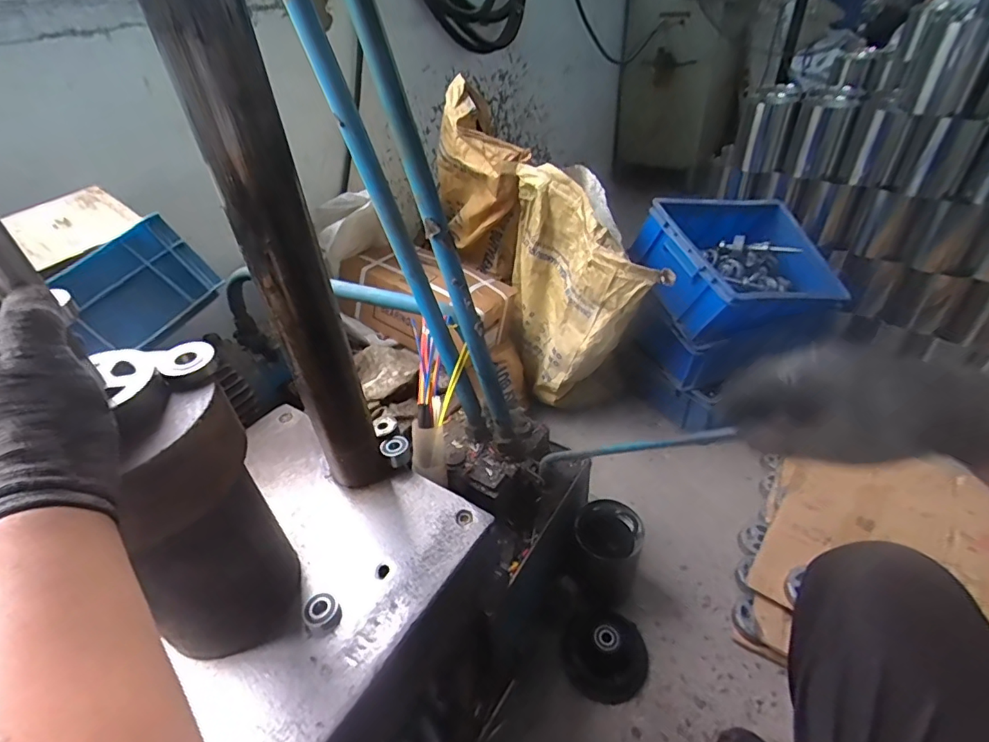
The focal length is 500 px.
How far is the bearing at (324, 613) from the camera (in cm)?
49.1
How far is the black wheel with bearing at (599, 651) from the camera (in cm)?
84.3
